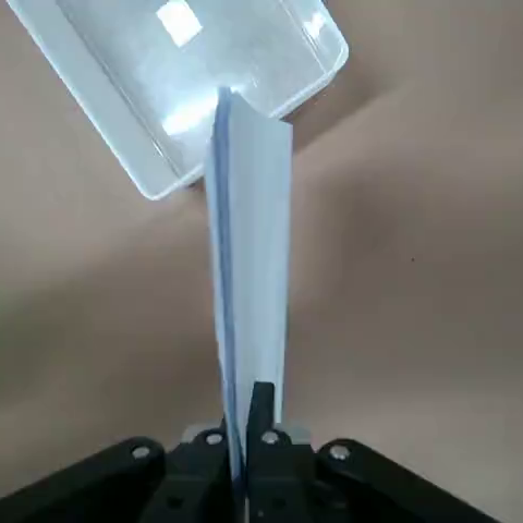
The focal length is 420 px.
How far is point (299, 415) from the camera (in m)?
0.57
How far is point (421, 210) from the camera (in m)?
0.50
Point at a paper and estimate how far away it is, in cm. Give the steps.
Position in the image: (250, 157)
Endpoints: (238, 481), (250, 107)
Apparent size = √((250 - 238)² + (481 - 107)²) = 374 px
Actual size ≈ 11.4 cm
Distance from the camera = focal length × actual size / apparent size = 420 × 11.4 / 374 = 12.8 cm
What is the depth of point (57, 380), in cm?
59.7
